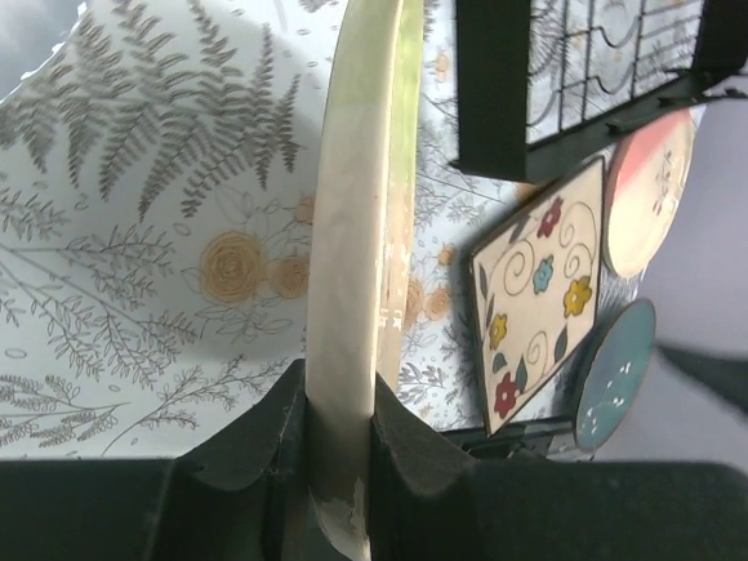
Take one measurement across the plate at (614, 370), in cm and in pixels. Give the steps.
Real span ≈ 20.6 cm
Edges: (579, 448), (645, 299)
Span in the image = √((645 - 579)² + (448 - 299)²) = 163 px
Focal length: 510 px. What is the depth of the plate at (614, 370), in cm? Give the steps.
Distance = focal length × real span / span in the image = 510 × 20.6 / 163 = 64.5 cm
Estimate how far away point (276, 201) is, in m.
0.274
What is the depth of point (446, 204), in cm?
36.9
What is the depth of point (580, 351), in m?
0.617
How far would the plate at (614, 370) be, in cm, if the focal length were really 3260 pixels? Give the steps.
Distance = focal length × real span / span in the image = 3260 × 20.6 / 163 = 412.0 cm
